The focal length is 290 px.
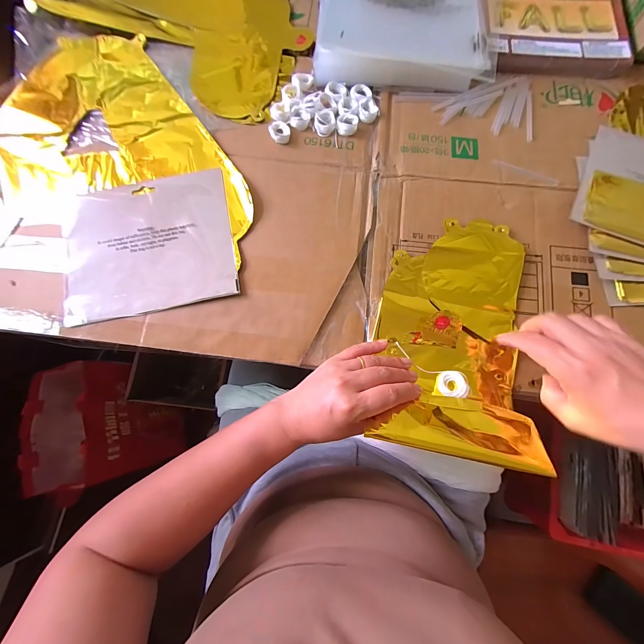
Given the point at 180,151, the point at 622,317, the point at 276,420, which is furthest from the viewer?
the point at 180,151

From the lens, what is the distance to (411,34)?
38.3 cm

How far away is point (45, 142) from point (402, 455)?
0.64m

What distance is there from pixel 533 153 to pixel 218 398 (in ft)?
2.02

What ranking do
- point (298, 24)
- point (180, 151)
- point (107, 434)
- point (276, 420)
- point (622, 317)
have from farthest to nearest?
point (107, 434)
point (298, 24)
point (180, 151)
point (622, 317)
point (276, 420)

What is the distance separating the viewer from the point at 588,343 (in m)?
0.23

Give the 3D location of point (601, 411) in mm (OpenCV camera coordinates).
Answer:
(210, 67, 219)

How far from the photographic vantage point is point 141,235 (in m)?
0.35

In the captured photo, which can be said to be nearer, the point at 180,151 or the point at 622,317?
the point at 622,317

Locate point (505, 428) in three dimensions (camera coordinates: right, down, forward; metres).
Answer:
(0.161, 0.094, 0.257)

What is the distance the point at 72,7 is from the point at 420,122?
0.54m

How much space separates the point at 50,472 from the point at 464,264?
38.95 inches

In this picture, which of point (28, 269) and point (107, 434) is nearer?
point (28, 269)

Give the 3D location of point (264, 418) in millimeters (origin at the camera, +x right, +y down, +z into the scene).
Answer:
(-56, 93, 284)

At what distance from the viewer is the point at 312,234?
347 millimetres

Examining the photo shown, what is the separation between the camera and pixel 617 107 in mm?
384

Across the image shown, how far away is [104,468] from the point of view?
682mm

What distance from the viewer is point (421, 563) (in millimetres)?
261

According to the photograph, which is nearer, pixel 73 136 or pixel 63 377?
pixel 73 136

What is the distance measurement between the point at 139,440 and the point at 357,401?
0.78 meters

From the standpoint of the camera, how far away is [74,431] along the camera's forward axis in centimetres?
76.7

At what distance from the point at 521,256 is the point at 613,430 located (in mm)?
192

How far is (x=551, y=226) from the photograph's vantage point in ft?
1.13
